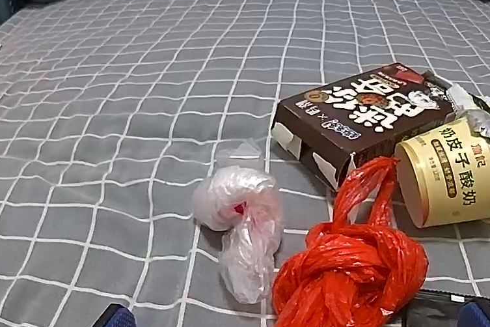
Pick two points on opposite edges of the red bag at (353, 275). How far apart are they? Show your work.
Real size ≈ 6.5 cm
Endpoints: (305, 240), (400, 310)
Size in the image = √((400 - 305)² + (310 - 240)²) = 118 px
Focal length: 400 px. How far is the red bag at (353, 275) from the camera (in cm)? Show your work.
Depth = focal length · real size / size in the image = 400 · 6.5 / 118 = 22.0 cm
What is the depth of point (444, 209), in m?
0.257
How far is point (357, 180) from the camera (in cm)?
25.6
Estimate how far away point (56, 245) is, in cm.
26.0
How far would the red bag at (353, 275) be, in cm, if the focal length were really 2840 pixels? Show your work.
Depth = focal length · real size / size in the image = 2840 · 6.5 / 118 = 156.4 cm
